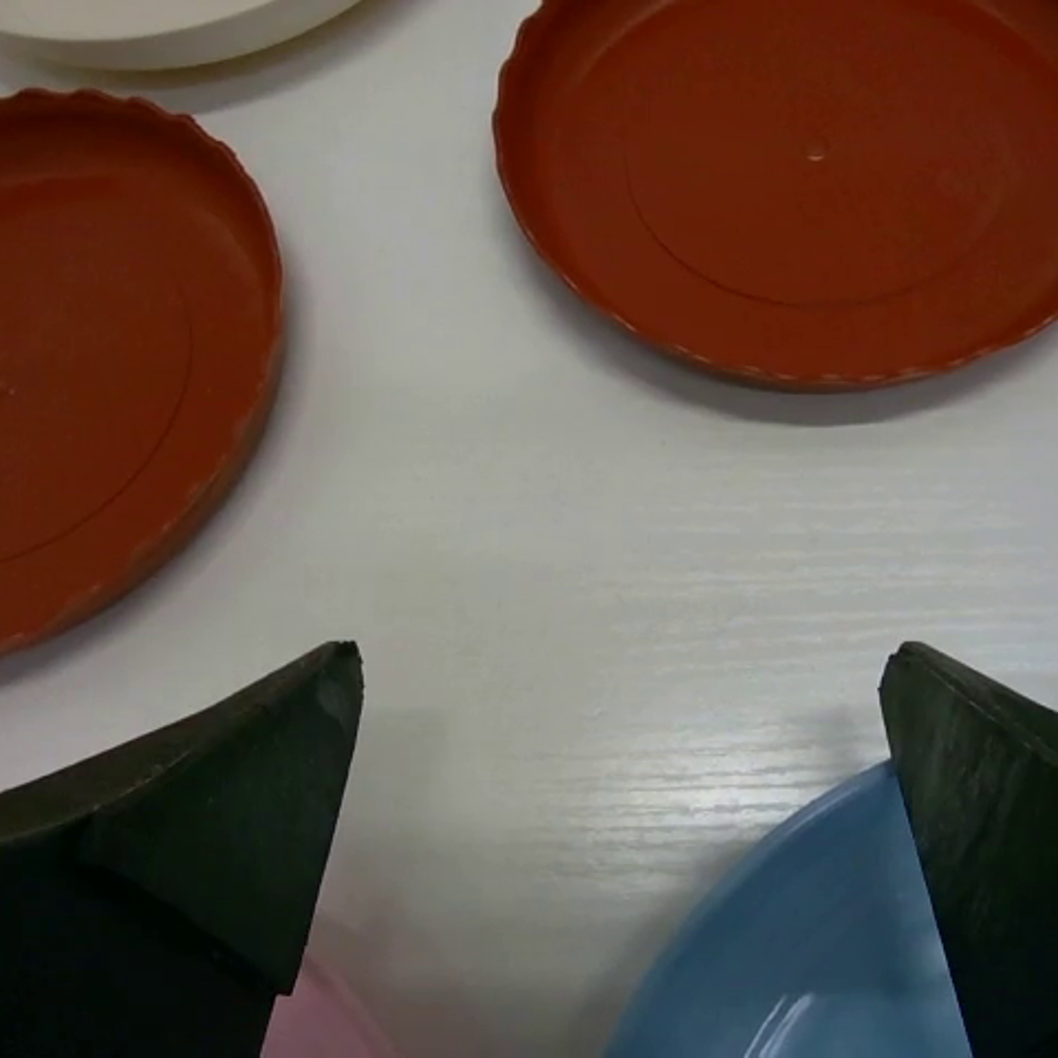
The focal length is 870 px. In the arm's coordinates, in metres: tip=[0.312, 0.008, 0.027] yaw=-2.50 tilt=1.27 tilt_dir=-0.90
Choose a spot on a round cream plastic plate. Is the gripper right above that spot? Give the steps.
Round cream plastic plate: pixel (109, 34)
Where the gripper would land: (643, 714)
Error right in the picture ≈ -0.168 m
Error up in the picture ≈ 0.220 m
Picture right, in the arm's axes = (cos(yaw), sin(yaw)) = (cos(-2.50), sin(-2.50)) = (-0.801, -0.598)
Picture up, in the arm's axes = (-sin(yaw), cos(yaw)) = (0.598, -0.801)
Move = error right × picture right + error up × picture up = -0.168 × (-0.801, -0.598) + 0.220 × (0.598, -0.801) = (0.266, -0.076) m
Target = tip + move = (0.312, 0.008) + (0.266, -0.076) = (0.578, -0.068) m
Distance to move = √(0.266² + (-0.076)²) = 0.277 m
Lined up (within 0.02 m)? 0.277 ≥ 0.02, so no
